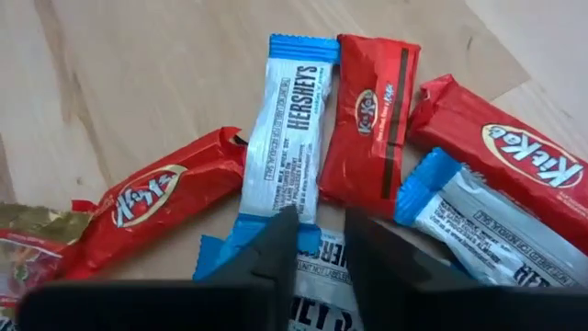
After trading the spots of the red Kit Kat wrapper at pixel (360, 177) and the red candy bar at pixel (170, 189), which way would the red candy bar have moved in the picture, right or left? Right.
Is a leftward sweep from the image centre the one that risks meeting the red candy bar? Yes.
